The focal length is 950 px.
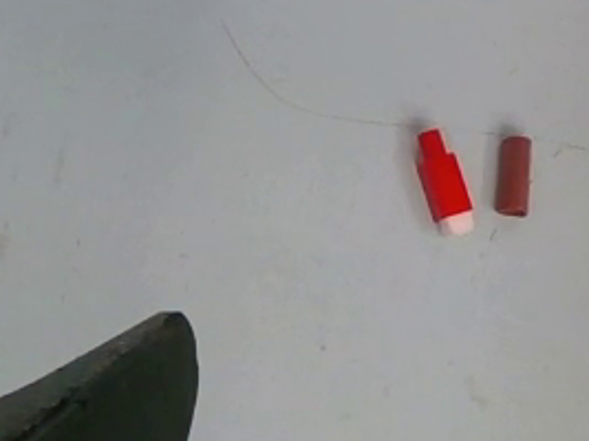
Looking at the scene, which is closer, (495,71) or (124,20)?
(124,20)

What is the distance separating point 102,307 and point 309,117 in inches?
3.88

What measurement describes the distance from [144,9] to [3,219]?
0.285ft

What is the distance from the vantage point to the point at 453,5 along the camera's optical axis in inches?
14.85

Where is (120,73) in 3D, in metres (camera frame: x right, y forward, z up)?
(-0.057, 0.345, 0.051)

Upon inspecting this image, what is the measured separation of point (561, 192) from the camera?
37.2cm

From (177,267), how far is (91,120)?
0.058 meters

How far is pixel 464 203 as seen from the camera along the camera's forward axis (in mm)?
351

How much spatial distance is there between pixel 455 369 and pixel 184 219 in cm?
11.2

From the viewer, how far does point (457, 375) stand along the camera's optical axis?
35.0 centimetres

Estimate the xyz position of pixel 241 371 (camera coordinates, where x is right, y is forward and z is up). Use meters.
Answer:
(-0.016, 0.335, -0.052)

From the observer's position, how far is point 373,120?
362 mm

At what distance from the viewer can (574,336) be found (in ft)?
1.190

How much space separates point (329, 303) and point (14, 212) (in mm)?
108

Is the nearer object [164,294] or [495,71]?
[164,294]

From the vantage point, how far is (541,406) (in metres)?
0.355

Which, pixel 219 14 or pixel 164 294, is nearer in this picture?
pixel 164 294

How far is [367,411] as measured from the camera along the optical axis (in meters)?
0.342

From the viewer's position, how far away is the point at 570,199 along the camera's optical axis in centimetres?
37.2

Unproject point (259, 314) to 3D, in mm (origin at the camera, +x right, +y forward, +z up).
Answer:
(-11, 340, -33)

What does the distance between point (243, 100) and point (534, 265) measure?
0.128 meters
